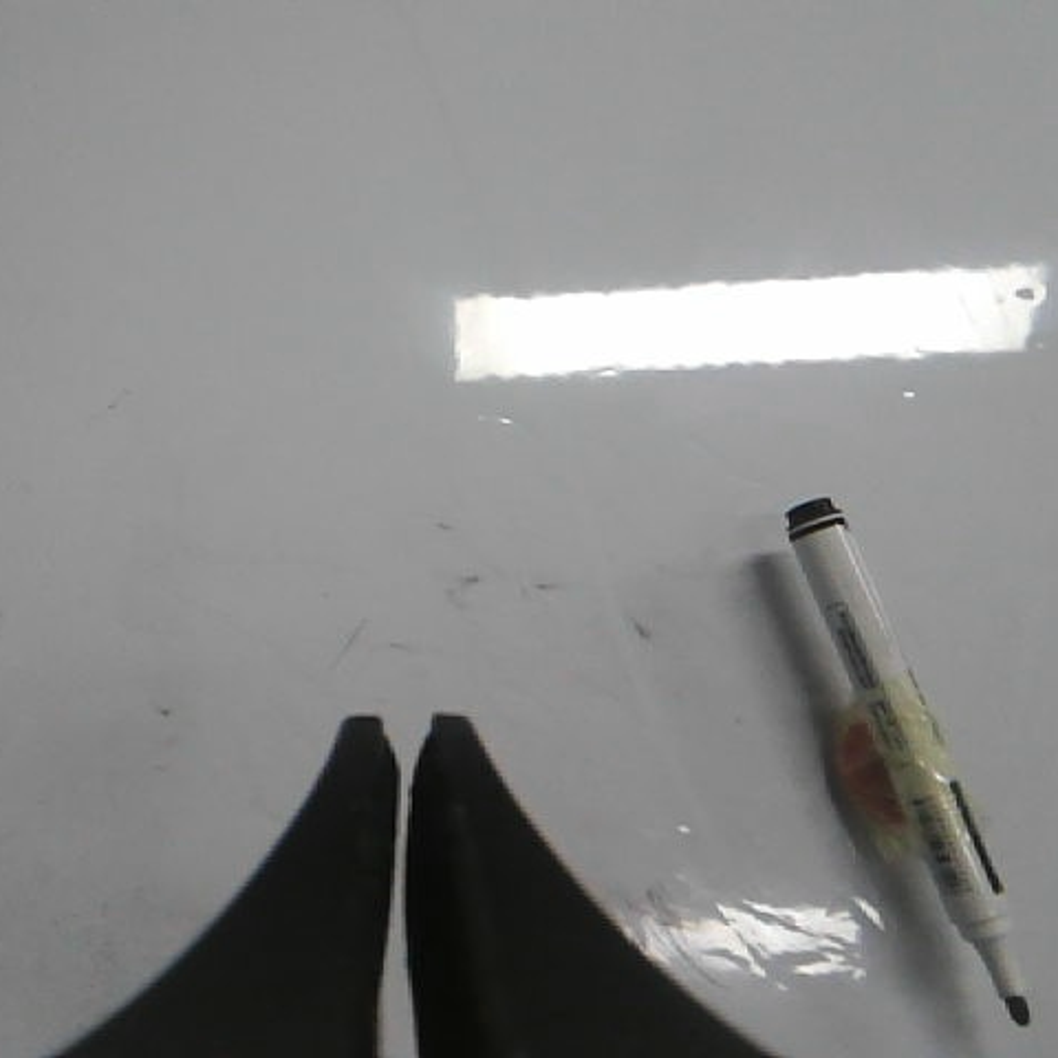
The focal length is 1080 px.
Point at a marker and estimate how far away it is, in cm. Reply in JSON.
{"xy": [915, 754], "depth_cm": 27.8}
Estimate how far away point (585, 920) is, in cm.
7.7
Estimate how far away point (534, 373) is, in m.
0.328
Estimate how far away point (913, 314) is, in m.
0.336
